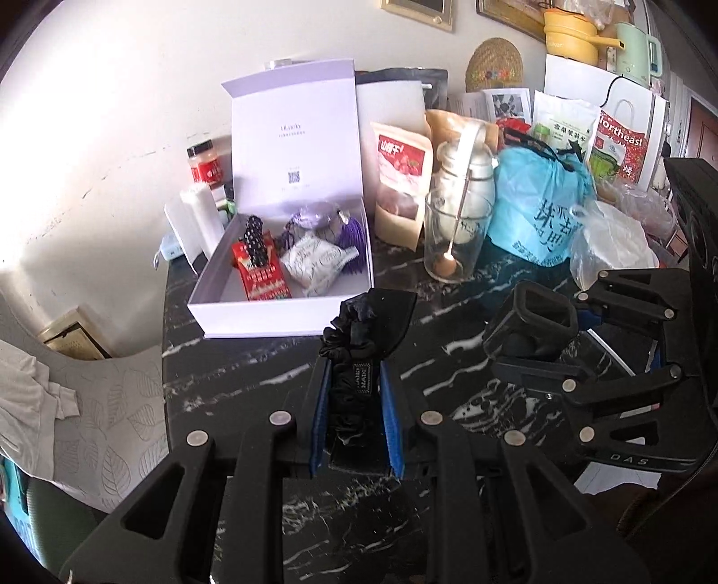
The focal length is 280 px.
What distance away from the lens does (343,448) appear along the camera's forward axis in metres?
0.106

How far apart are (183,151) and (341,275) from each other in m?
0.476

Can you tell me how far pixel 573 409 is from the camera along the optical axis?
0.087 metres

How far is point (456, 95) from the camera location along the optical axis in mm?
475

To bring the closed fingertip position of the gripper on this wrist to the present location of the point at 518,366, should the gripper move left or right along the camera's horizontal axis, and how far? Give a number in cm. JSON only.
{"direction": "right", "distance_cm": 8.5}

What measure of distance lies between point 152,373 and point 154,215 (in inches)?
16.60

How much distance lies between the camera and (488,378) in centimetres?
26.5

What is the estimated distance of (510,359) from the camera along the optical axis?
0.127 meters

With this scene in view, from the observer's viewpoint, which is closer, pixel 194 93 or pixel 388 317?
pixel 388 317

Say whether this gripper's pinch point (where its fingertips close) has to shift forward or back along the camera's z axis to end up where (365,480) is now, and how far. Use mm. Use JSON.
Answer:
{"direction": "forward", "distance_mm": 72}

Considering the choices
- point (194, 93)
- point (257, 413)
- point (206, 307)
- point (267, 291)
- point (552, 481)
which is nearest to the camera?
point (552, 481)

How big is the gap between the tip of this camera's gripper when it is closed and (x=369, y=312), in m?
0.025

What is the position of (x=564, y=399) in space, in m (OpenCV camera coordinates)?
(0.098, 0.051, 0.094)

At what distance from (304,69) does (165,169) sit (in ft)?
1.268

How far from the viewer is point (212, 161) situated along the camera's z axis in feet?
1.576

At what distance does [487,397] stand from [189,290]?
17.45 inches

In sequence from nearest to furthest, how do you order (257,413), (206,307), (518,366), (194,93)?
(518,366) < (257,413) < (206,307) < (194,93)

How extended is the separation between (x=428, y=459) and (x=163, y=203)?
706 mm

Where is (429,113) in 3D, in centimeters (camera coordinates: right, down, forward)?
(12.7, -30.3, 39.2)

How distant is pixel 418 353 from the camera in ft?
0.969

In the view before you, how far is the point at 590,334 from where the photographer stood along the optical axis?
280 mm

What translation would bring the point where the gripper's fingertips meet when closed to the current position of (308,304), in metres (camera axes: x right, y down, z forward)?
(-0.049, -0.020, 0.156)

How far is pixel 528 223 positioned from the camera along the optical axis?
341 millimetres

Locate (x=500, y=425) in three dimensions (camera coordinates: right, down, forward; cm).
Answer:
(14.6, 13.6, 22.5)

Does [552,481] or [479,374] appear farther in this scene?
[479,374]

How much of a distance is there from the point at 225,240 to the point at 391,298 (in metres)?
0.344

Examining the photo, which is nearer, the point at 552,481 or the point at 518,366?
the point at 552,481
